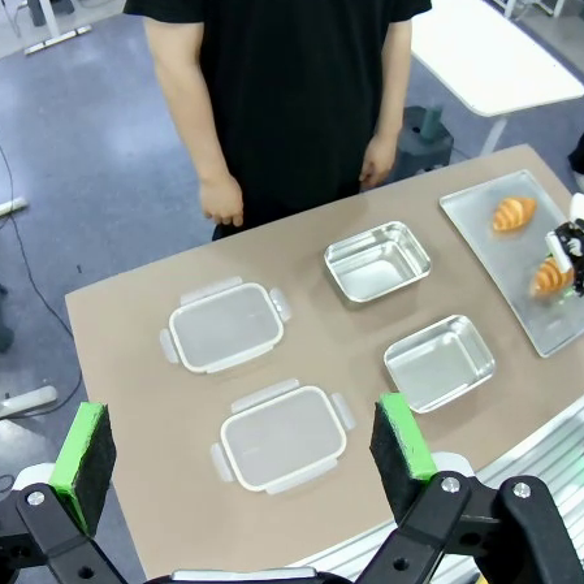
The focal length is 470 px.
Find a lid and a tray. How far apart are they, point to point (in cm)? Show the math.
Lid: pixel (285, 436), depth ≈ 74.0 cm
Tray: pixel (444, 360), depth ≈ 79.0 cm
Difference across the image ≈ 31.3 cm
Depth difference = 79.0 - 74.0 = 5.0 cm
Total distance = √(difference across the image² + depth difference²) = √(31.3² + 5.0²) = 31.7 cm
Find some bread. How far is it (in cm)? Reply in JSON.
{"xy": [517, 211], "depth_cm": 90.0}
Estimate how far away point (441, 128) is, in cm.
171.2
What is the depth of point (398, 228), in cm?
88.1
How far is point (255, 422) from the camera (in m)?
0.753
